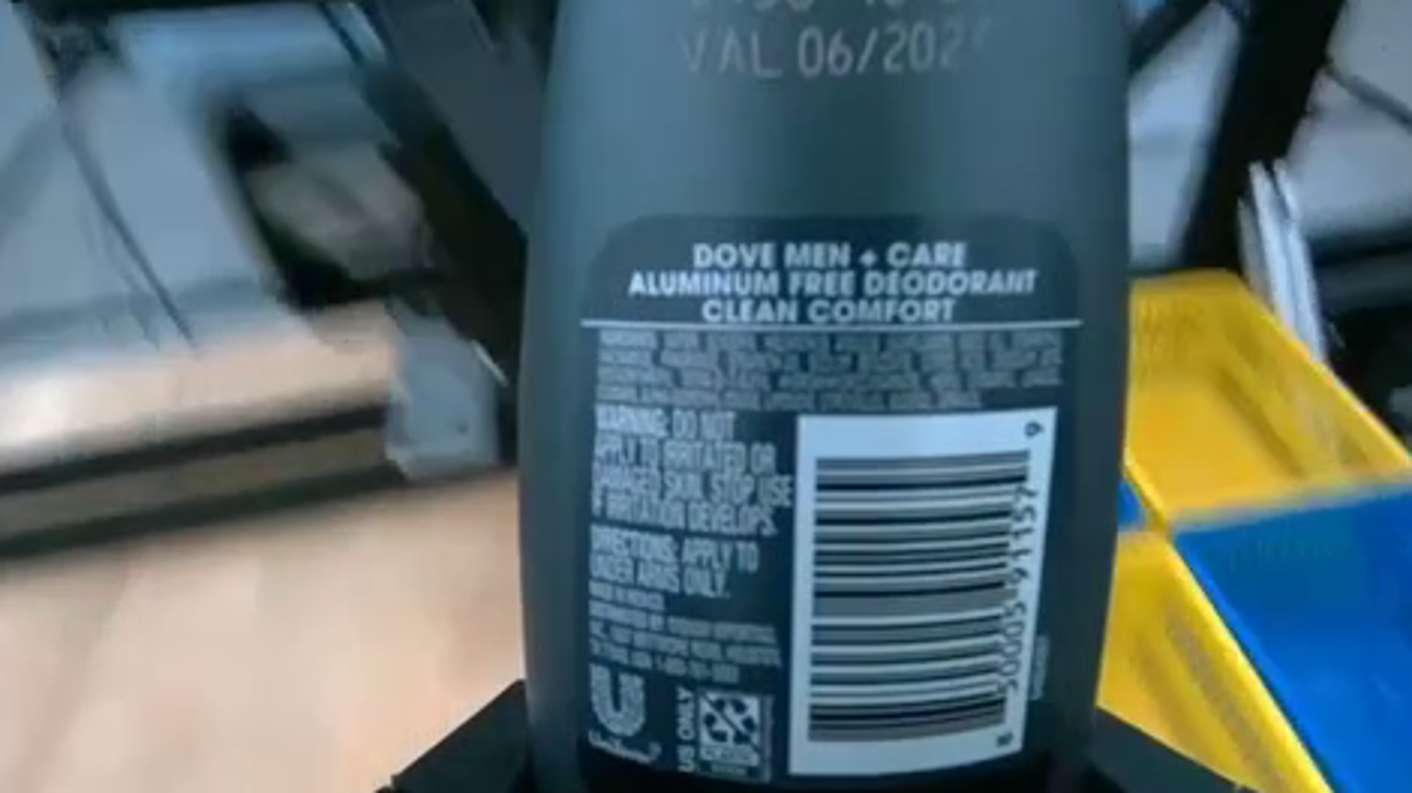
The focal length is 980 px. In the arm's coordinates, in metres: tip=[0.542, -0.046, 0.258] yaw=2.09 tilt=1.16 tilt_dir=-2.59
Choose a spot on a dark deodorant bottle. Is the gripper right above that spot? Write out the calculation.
Dark deodorant bottle: at (821, 494)
Going straight down, the gripper lands at: (783, 699)
Error right in the image ≈ 0.002 m
Error up in the image ≈ -0.018 m (measured parallel to the ground, though from here the point appears above the landing spot)
Image right, in the arm's axes = (cos(yaw), sin(yaw)) = (cos(2.09), sin(2.09)) = (-0.496, 0.868)
Image up, in the arm's axes = (-sin(yaw), cos(yaw)) = (-0.868, -0.496)
Move = error right × image right + error up × image up = 0.002 × (-0.496, 0.868) + (-0.018) × (-0.868, -0.496) = (0.015, 0.011) m
Target = tip + move = (0.542, -0.046) + (0.015, 0.011) = (0.557, -0.035) m
Length of the move = √(0.015² + 0.011²) = 0.019 m
Lined up (within 0.02 m)? 0.019 < 0.02, so yes
